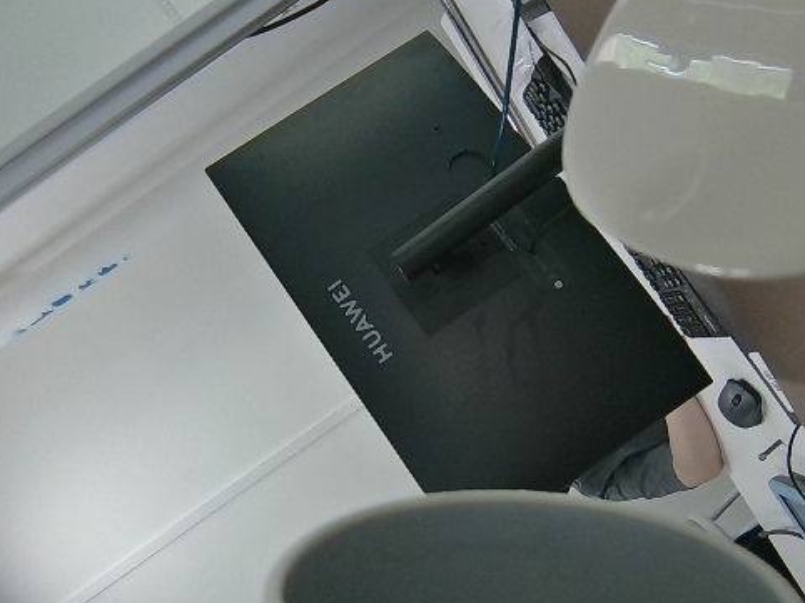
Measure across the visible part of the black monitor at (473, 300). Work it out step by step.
Real span ≈ 52.2 cm
Endpoints: (329, 91), (588, 466)
Span in pixels = √((588 - 329)² + (466 - 91)²) = 456 px
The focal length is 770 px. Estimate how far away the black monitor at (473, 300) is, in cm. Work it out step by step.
Depth = focal length · real span / span in pixels = 770 · 52.2 / 456 = 88.1 cm
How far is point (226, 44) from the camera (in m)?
0.62
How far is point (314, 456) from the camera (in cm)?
259.0
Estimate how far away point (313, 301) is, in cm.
83.9
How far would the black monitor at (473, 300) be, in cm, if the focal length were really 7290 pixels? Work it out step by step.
Depth = focal length · real span / span in pixels = 7290 · 52.2 / 456 = 834.5 cm
